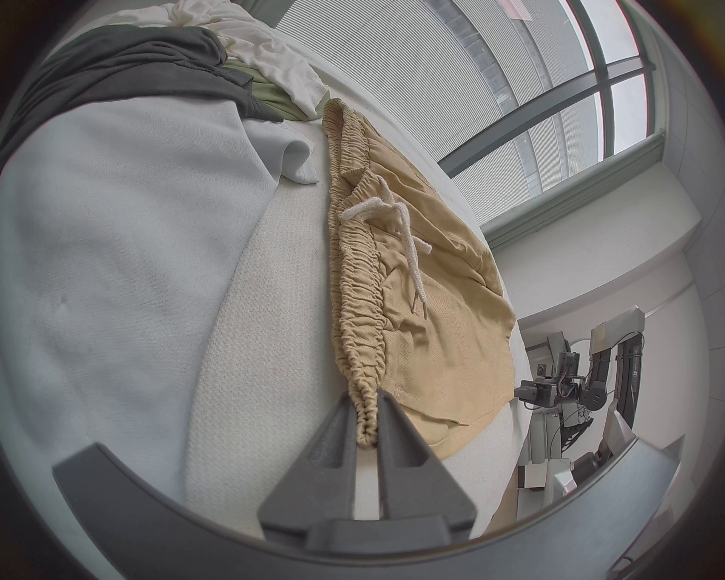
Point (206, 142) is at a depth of 2.5 inches.
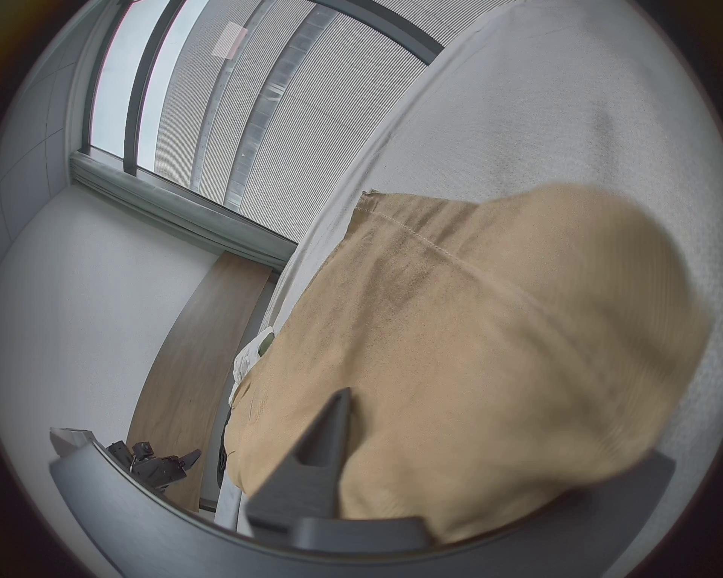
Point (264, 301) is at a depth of 49.6 inches.
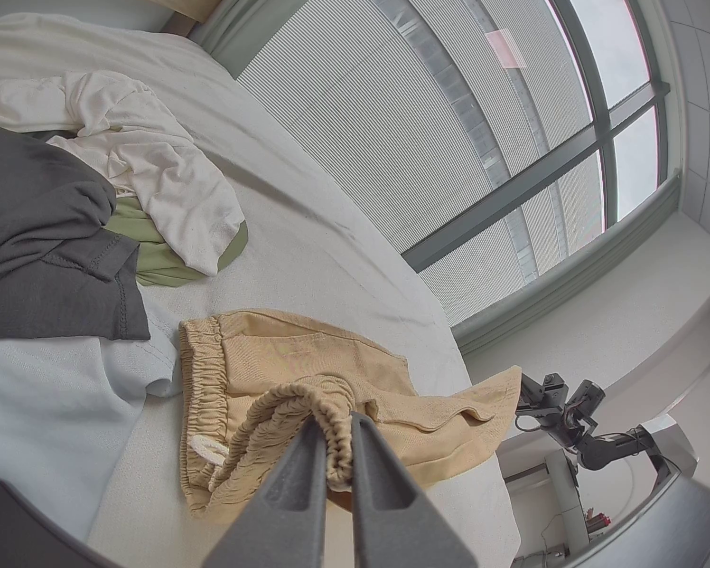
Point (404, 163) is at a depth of 46.4 inches.
